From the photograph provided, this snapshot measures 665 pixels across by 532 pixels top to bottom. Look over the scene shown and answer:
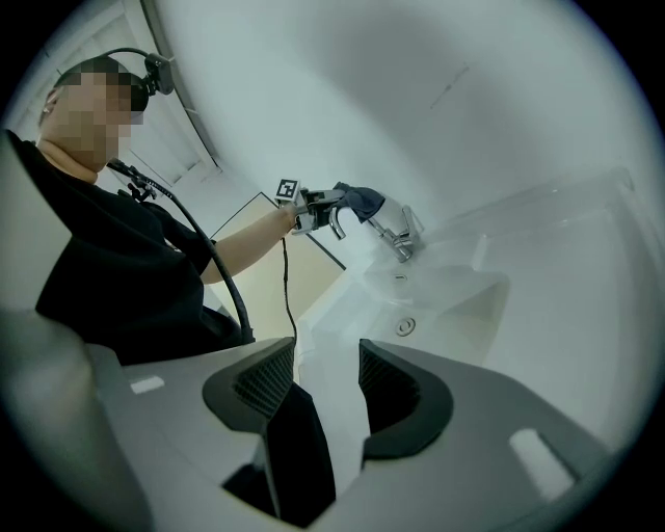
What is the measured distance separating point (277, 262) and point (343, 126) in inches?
42.56

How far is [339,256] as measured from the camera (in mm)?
1165

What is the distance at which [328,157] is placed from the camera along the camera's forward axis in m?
0.45

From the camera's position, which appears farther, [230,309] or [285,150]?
[230,309]

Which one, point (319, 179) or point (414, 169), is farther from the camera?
point (319, 179)

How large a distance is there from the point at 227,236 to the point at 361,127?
1.39 meters

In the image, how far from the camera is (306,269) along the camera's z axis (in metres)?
1.24

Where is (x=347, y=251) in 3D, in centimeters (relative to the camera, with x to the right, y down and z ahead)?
(11.2, -7.6, 98.9)

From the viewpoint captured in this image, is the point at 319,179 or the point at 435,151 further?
the point at 319,179

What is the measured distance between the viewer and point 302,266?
1.25m

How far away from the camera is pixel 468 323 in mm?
261

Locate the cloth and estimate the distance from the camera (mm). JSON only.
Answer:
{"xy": [358, 197], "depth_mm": 406}

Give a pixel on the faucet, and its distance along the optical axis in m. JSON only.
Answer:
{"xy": [400, 236], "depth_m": 0.414}

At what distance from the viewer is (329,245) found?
3.774ft

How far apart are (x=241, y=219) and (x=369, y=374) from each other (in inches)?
60.55

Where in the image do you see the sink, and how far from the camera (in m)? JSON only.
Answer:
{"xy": [468, 291], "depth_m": 0.257}

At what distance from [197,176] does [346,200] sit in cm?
234.8

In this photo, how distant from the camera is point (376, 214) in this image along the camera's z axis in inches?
20.08

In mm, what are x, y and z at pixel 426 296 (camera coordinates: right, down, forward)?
(265, 90, 386)

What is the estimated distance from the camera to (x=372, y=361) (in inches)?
3.26
